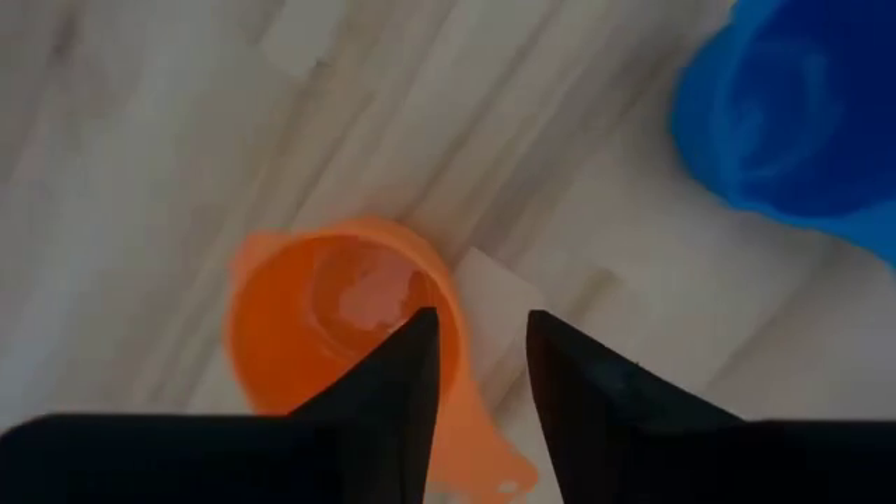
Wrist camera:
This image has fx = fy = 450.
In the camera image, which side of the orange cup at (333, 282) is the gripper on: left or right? Right.
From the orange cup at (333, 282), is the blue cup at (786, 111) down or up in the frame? Up.
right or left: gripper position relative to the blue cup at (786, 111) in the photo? Left.
